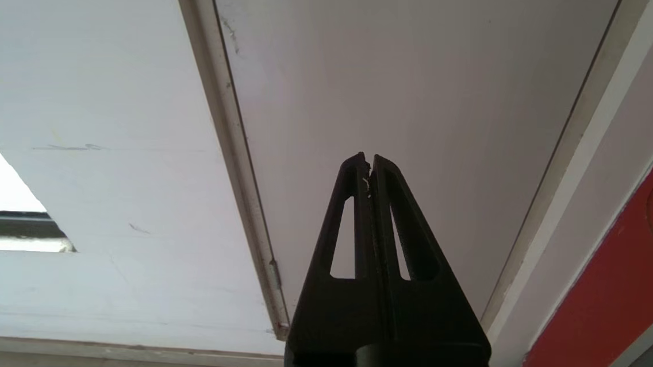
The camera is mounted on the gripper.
What is the Euclidean distance between point (50, 18) and the white panel located at (415, 85)? Answer in a sentence.
Answer:
Point (50, 18) and the white panel located at (415, 85) sit about 0.509 m from each other.
Give the depth of point (379, 31) relative to the camera. Answer in a sentence.
Answer:
Relative to the camera, point (379, 31) sits at a depth of 0.496 m.
Estimate the camera's range to point (221, 87). Answer in a sentence.
Answer:
By my estimate, point (221, 87) is 0.576 m from the camera.
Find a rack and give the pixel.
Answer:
I don't see a rack.
